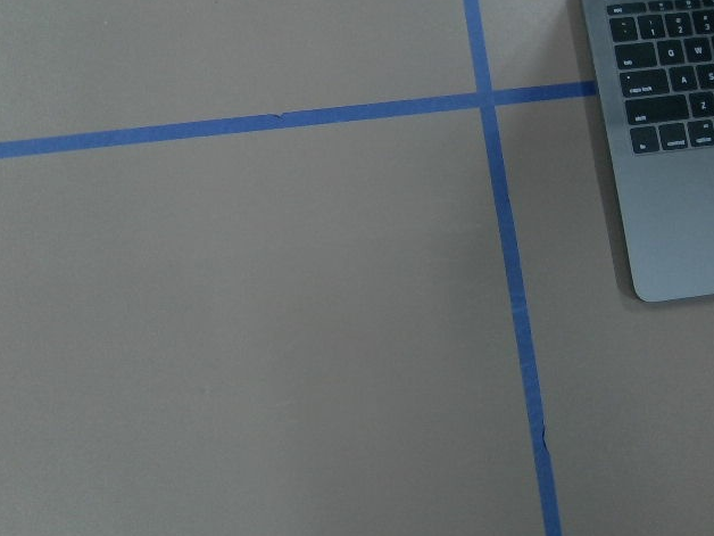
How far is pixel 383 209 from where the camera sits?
33.1cm

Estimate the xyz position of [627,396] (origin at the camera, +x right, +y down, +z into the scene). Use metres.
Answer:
(0.166, 0.079, 0.323)

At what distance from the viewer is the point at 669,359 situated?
1.073 feet

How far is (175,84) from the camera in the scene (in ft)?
1.094

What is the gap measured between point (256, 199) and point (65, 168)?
0.118 m

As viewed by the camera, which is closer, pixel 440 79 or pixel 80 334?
pixel 80 334

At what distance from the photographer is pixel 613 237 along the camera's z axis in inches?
13.19

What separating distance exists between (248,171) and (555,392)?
0.765ft

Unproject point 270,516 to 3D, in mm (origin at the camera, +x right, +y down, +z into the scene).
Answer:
(-51, 146, 310)

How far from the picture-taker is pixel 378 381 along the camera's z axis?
32.1 centimetres

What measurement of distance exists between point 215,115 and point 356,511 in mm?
257

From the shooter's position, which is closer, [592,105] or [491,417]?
[491,417]

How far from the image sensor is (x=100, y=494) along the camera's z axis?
1.008 ft

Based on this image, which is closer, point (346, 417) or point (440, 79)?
point (346, 417)

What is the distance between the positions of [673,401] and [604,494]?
0.072 metres

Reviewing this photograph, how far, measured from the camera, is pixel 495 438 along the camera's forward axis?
0.319 metres

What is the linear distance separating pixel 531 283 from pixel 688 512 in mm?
166

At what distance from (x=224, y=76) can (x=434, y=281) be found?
18.6cm

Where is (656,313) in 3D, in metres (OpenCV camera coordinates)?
(0.188, 0.029, 0.330)

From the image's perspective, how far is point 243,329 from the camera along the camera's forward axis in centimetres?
32.1

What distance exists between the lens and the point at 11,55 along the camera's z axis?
1.083ft
